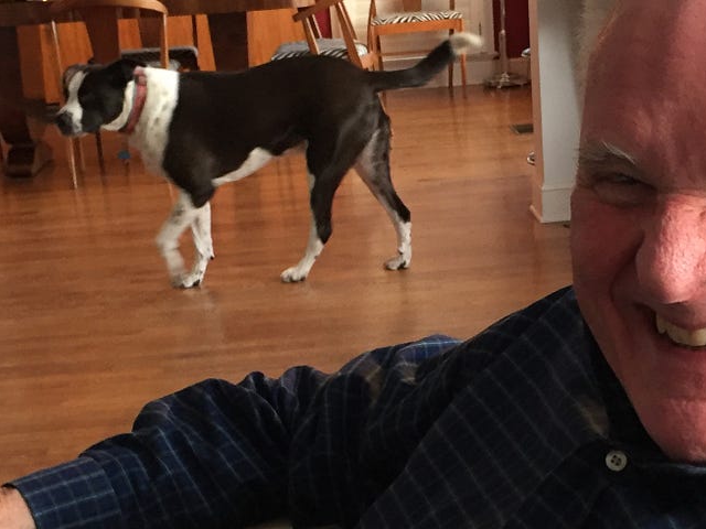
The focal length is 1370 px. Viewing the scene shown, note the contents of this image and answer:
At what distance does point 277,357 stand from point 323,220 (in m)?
0.80

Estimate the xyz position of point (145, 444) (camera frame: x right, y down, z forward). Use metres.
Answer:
(-0.21, 0.18, 1.37)

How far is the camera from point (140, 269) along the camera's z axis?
4249mm

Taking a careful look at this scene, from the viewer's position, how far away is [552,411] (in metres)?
1.17

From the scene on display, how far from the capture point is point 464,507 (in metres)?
1.18

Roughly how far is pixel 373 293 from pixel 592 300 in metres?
2.86

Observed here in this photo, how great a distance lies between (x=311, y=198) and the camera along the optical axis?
407cm

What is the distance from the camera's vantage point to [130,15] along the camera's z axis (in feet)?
17.9

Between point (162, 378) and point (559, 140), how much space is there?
1744mm

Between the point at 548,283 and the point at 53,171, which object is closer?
the point at 548,283

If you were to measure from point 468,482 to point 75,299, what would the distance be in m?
2.89

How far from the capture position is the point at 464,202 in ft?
16.2

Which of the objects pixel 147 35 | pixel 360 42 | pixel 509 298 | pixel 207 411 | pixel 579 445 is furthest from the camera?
pixel 360 42

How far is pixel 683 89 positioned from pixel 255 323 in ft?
9.26

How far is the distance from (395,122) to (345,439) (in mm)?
5840

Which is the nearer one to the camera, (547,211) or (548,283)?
(548,283)

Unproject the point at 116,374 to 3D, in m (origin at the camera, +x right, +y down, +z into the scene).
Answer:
(-0.56, 0.26, 3.28)

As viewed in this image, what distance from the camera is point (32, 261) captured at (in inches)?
174

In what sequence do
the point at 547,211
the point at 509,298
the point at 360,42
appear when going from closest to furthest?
the point at 509,298
the point at 547,211
the point at 360,42

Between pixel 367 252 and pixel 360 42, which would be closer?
pixel 367 252

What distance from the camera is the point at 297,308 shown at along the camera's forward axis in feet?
12.2

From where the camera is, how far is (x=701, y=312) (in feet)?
2.89

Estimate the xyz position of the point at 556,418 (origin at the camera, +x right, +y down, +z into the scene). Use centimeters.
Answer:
(17, 13, 116)
